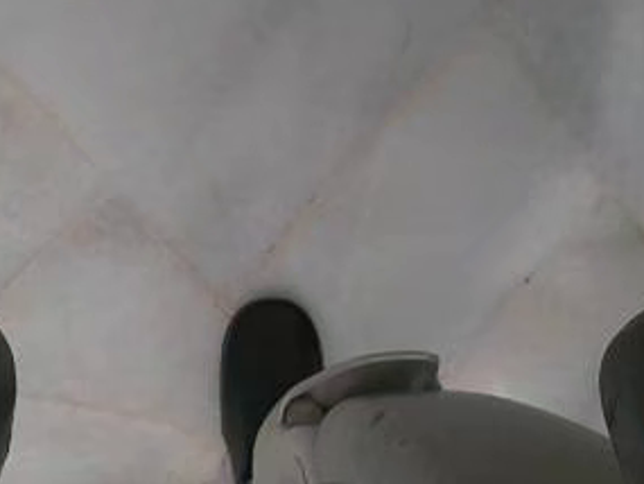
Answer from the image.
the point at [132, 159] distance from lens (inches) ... 23
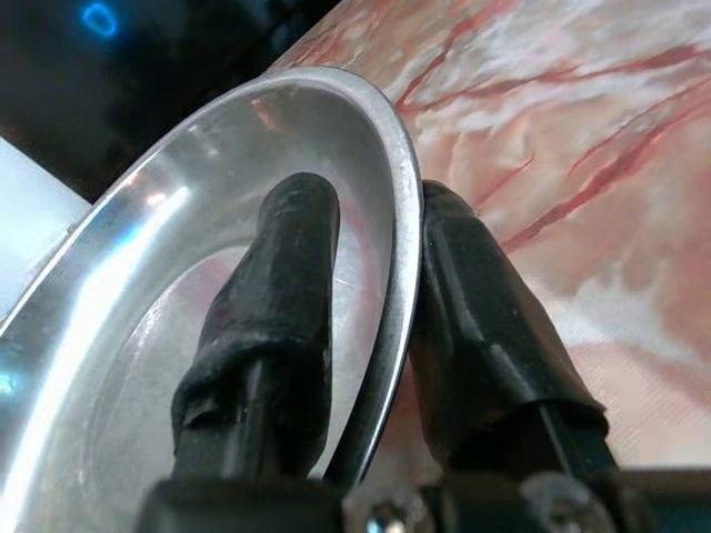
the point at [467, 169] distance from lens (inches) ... 8
